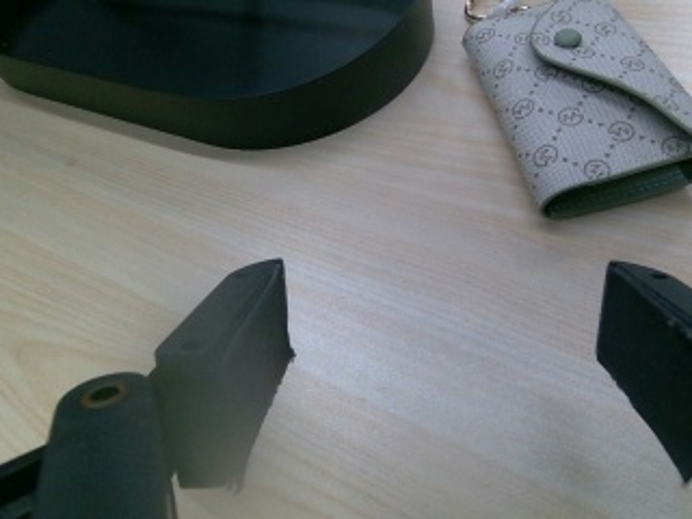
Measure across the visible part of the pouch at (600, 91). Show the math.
Real size ≈ 6.1 cm
Edges: (505, 134), (663, 63)
Apparent size = sqrt((663 - 505)^2 + (134 - 63)^2) = 173 px
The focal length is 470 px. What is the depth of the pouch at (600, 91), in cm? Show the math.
Distance = focal length * real size / apparent size = 470 * 6.1 / 173 = 16.6 cm
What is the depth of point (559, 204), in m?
0.166
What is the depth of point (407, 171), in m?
0.191
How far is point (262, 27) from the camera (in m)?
0.260
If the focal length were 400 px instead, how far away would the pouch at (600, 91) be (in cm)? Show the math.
Distance = focal length * real size / apparent size = 400 * 6.1 / 173 = 14.1 cm
